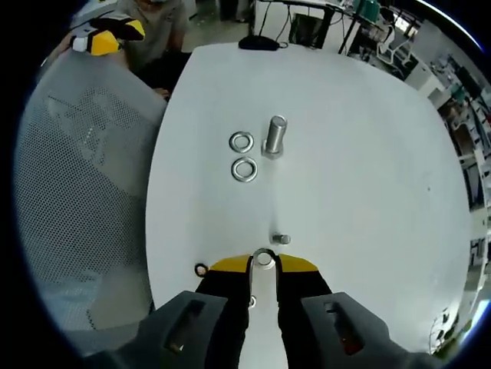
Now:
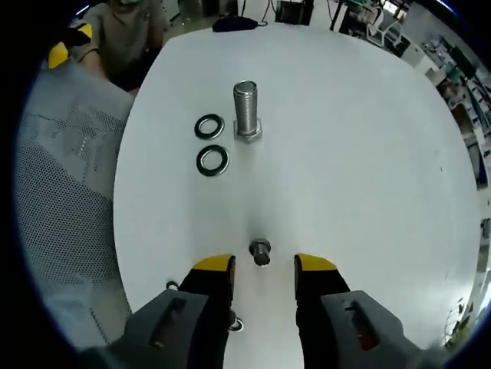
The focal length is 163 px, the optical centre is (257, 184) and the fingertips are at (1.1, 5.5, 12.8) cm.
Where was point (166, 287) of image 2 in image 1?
[194, 269]
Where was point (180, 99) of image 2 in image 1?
[214, 112]
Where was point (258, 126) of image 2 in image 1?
[281, 146]
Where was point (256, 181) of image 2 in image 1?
[277, 189]
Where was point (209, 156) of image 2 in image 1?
[241, 166]
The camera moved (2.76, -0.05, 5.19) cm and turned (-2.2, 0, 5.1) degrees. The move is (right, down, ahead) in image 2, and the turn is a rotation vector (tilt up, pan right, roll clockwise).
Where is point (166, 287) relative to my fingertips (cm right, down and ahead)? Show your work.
Match in image 1: (194, 269)
Lens distortion: too large to triangulate
Depth by eye ≈ 13.1 cm
Right of the camera ≈ -10.0 cm
Down from the camera ≈ 11.2 cm
Offset = (right, down, depth) - fingertips = (-10.0, 11.2, 13.1) - (1.1, 5.5, 12.8) = (-11.1, 5.7, 0.3) cm
Between the fingers? no
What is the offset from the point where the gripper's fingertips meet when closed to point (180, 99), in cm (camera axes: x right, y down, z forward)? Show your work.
Match in image 1: (214, 112)
Lens distortion: too large to triangulate
Depth by eye ≈ 19.4 cm
Right of the camera ≈ -11.2 cm
Down from the camera ≈ -12.4 cm
Offset = (right, down, depth) - fingertips = (-11.2, -12.4, 19.4) - (1.1, 5.5, 12.8) = (-12.3, -17.9, 6.6) cm
Between the fingers? no
